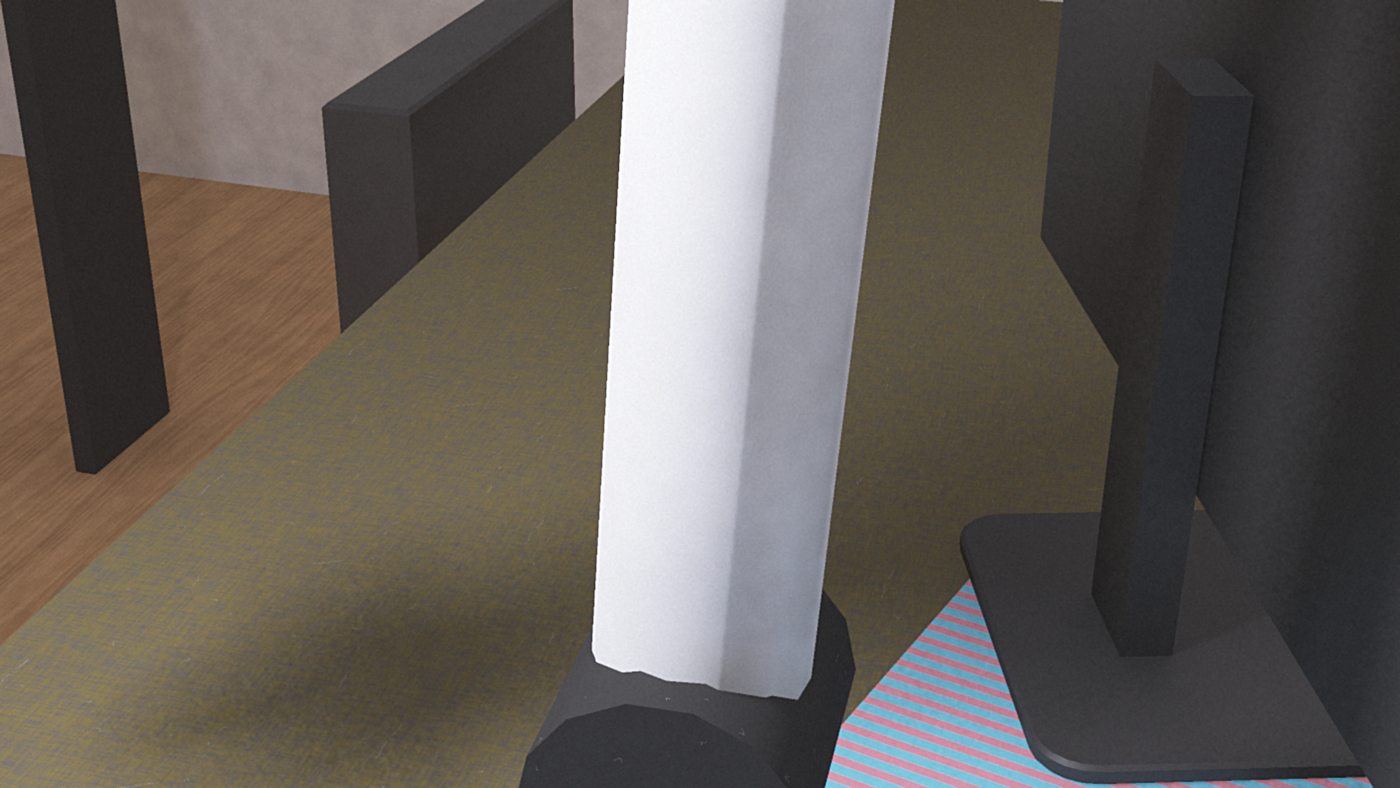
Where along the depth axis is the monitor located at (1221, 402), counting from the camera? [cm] 78.7 centimetres
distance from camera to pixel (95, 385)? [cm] 285.5 centimetres
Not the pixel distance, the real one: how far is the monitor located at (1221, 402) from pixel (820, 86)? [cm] 38.3 centimetres
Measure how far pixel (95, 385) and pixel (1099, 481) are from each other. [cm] 216.6 centimetres
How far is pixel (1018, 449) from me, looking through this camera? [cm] 106.5 centimetres
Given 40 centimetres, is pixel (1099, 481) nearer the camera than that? No
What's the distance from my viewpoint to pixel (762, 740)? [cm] 53.9 centimetres
